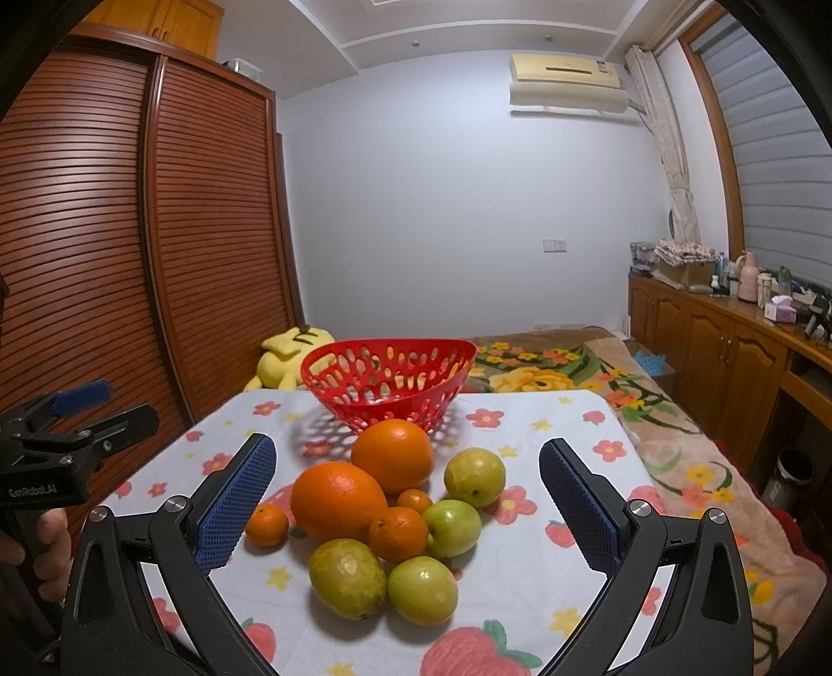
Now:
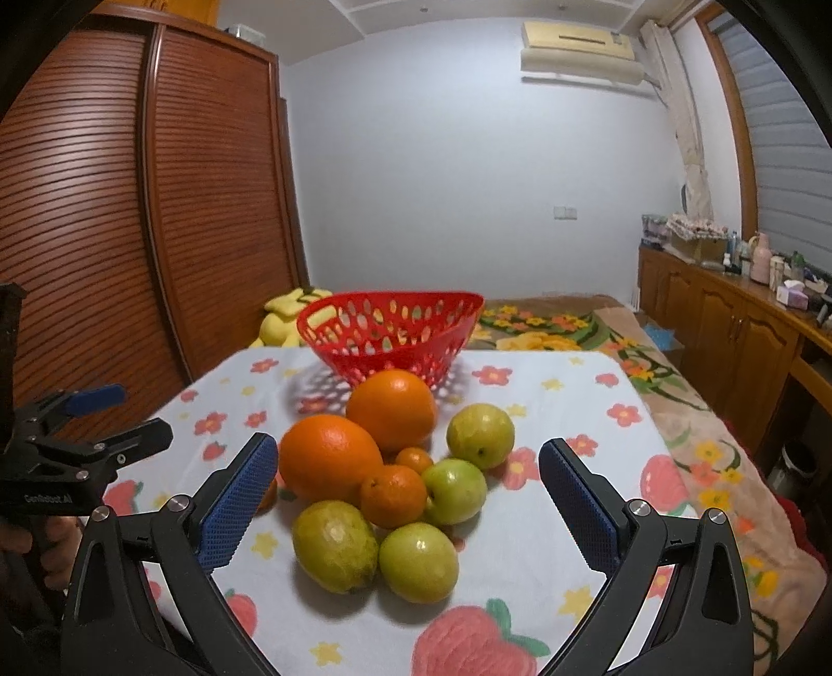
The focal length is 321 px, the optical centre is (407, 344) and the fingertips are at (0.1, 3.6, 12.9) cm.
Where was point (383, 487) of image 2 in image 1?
[389, 527]
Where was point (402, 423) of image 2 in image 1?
[403, 468]
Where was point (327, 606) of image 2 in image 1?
[342, 630]
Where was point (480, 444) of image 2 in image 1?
[474, 486]
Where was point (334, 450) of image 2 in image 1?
[343, 494]
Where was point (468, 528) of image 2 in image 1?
[465, 560]
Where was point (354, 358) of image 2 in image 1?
[355, 406]
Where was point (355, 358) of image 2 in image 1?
[356, 405]
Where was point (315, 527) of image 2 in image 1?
[329, 563]
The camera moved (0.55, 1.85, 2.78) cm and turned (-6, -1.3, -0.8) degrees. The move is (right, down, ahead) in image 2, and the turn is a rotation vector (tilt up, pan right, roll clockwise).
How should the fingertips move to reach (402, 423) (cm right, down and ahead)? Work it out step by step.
In image 1: (403, 468)
Lens distortion: small
Corrected for the turn = (403, 468) rotated by (6, 1.3, 0.8) degrees = (409, 431)
Parallax in y = 431 - 423 = 8 px, too small to triangulate
Estimated depth: about 27.0 cm
Right of the camera: about -0.4 cm
Down from the camera: about 6.8 cm
Offset = (right, down, depth) - fingertips = (-0.4, 6.8, 27.0) - (0.1, 3.6, 12.9) = (-0.5, 3.2, 14.1) cm
Between the fingers? no
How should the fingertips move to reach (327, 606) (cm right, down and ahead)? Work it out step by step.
In image 1: (342, 630)
Lens distortion: too large to triangulate
Estimated depth: about 15.9 cm
Right of the camera: about -5.4 cm
Down from the camera: about 17.8 cm
Offset = (right, down, depth) - fingertips = (-5.4, 17.8, 15.9) - (0.1, 3.6, 12.9) = (-5.5, 14.2, 3.0) cm
Between the fingers? no
